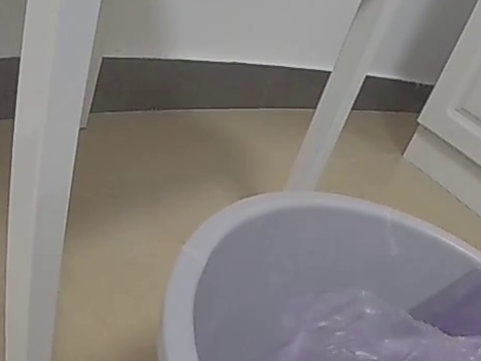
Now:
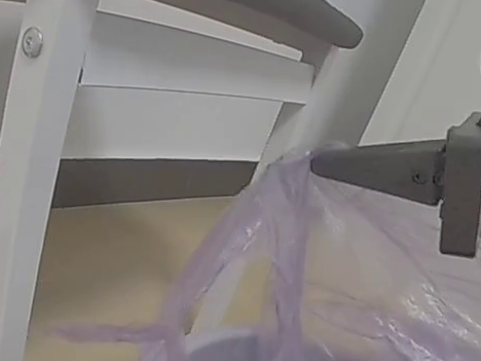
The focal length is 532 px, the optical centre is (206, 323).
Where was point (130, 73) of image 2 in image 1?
out of view
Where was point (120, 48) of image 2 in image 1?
out of view
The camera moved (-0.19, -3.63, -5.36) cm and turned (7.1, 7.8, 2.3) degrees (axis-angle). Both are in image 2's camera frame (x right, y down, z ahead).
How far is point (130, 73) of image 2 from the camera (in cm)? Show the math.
In image 1: out of view, so can't triangulate
Depth by eye ≈ 28.1 cm
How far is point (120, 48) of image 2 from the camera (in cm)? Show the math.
In image 1: out of view, so can't triangulate
Depth by eye ≈ 26.7 cm
